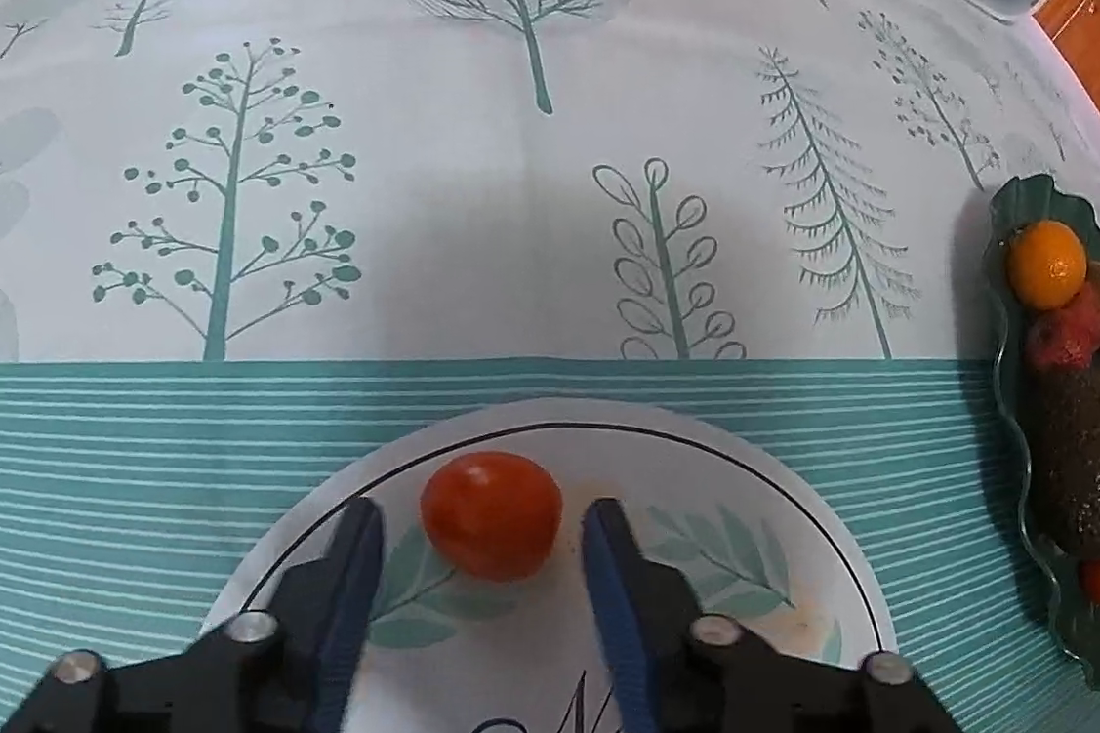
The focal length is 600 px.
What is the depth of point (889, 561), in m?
0.14
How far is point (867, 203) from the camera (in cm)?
19.0
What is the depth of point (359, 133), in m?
0.18
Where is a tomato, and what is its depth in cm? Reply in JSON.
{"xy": [490, 511], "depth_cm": 12.0}
